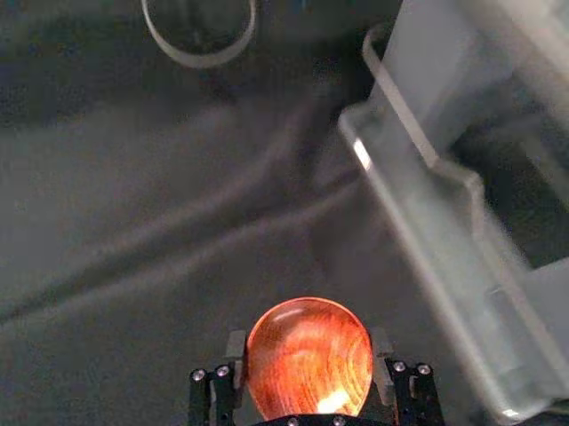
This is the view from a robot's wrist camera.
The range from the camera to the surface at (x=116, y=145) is 280 millimeters.
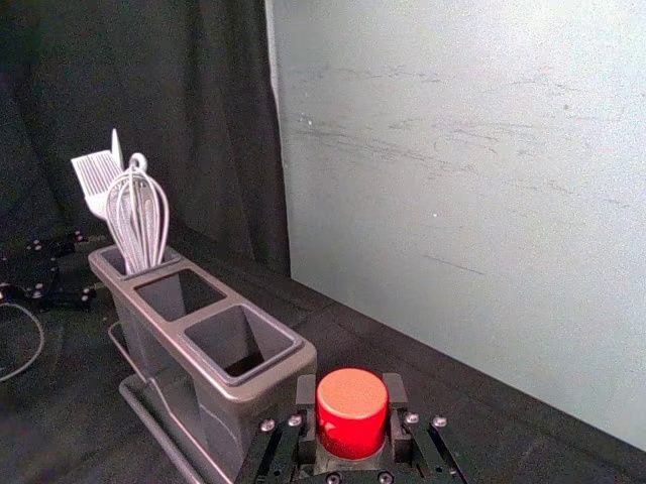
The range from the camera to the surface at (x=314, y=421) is 141 millimeters.
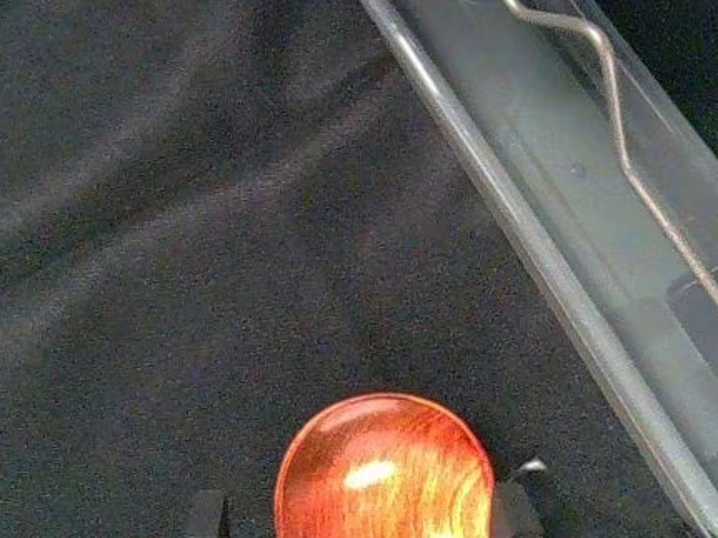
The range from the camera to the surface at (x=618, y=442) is 210 millimeters.
